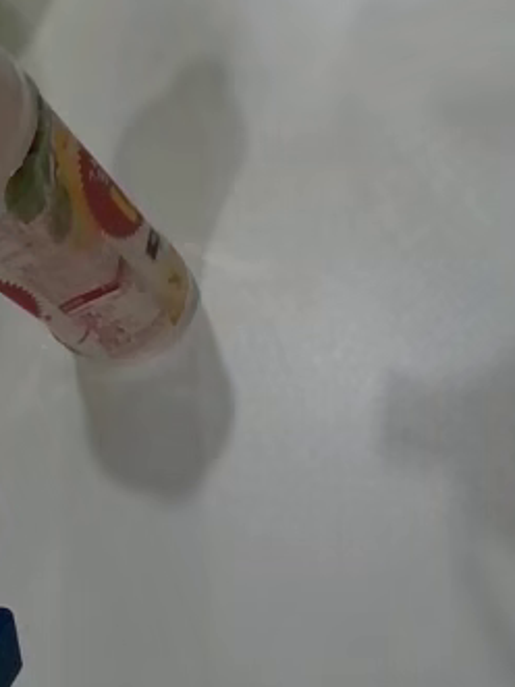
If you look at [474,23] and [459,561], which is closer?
[459,561]

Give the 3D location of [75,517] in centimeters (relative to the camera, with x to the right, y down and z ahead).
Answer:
(-8.2, 8.0, 37.5)

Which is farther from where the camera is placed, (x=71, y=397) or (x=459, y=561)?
(x=71, y=397)

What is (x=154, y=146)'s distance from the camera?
1.427 feet

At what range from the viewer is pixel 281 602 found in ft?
1.093

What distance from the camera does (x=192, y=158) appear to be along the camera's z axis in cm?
42.5

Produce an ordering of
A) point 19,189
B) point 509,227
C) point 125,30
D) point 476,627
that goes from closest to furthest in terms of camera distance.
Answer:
1. point 19,189
2. point 476,627
3. point 509,227
4. point 125,30

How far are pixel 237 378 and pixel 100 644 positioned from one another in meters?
0.130

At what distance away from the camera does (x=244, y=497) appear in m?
0.354

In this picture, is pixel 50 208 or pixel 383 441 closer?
pixel 50 208

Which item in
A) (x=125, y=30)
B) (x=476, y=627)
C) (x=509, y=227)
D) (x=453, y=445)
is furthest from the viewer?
(x=125, y=30)

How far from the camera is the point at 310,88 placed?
0.418 metres

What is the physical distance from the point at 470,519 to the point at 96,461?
0.172m

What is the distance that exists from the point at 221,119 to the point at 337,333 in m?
0.136

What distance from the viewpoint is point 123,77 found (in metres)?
0.457

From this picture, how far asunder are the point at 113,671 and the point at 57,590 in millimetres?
46

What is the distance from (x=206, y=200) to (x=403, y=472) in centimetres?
17.0

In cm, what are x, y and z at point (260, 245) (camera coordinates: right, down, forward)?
(0.2, -4.6, 39.5)

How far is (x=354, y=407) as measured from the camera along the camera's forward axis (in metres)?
0.353

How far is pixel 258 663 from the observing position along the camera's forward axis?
1.075 feet

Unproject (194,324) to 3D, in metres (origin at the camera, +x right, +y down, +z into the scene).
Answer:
(-0.029, -0.008, 0.391)

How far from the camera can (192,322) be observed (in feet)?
1.286

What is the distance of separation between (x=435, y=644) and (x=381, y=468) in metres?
0.075
